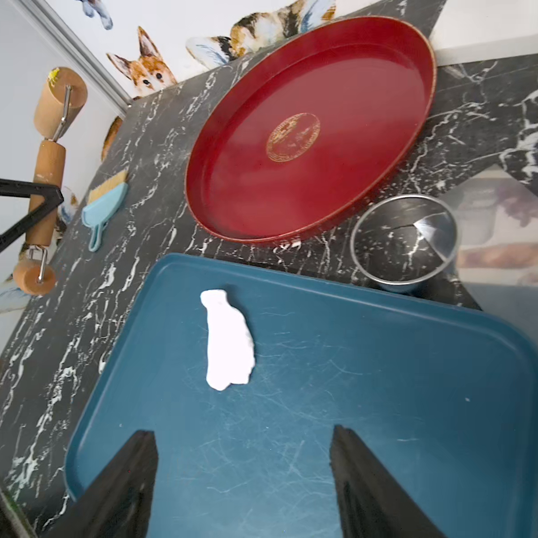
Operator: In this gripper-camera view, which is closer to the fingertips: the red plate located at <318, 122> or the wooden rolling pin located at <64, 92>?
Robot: wooden rolling pin
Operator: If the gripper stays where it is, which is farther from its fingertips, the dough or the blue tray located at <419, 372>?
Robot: dough
